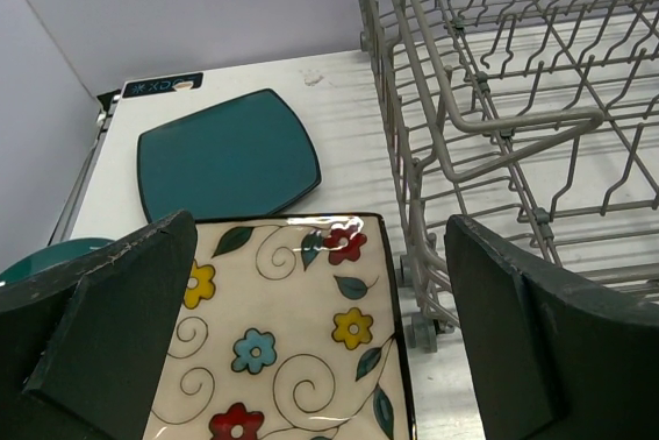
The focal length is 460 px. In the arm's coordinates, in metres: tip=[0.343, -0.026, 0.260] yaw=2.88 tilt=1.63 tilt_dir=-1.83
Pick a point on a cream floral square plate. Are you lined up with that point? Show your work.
Cream floral square plate: at (287, 356)
Where the gripper would land if lowered straight down: (357, 418)
Gap right in the image ≈ -0.053 m
Gap up in the image ≈ 0.045 m
Image right, in the arm's axes = (cos(yaw), sin(yaw)) = (cos(2.88), sin(2.88)) = (-0.966, 0.259)
Image up, in the arm's axes = (-sin(yaw), cos(yaw)) = (-0.259, -0.966)
Move = gap right * image right + gap up * image up = -0.053 * (-0.966, 0.259) + 0.045 * (-0.259, -0.966) = (0.040, -0.057) m
Goal = tip + move = (0.343, -0.026) + (0.040, -0.057) = (0.383, -0.083) m
Length of the move = sqrt(0.040^2 + (-0.057)^2) = 0.070 m
Lined up (within 0.02 m)? 0.070 >= 0.02, so no
